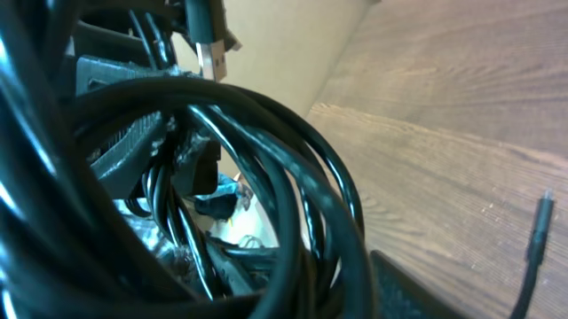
Query: Could you estimate how far pixel (118, 26) is from the camera? Round it. Tell me briefly.
Result: 15 centimeters from the camera.
Query: Could you estimate how far pixel (547, 221) is from the camera? Round it. Tell me briefly.
Result: 31 centimeters from the camera.
Query: Could you estimate how far pixel (491, 76) is from the camera? Round it. Tell me briefly.
Result: 45 centimeters from the camera.
Query: Could you estimate how far pixel (466, 119) is from the camera? Round it. Tell me briefly.
Result: 45 centimeters from the camera.
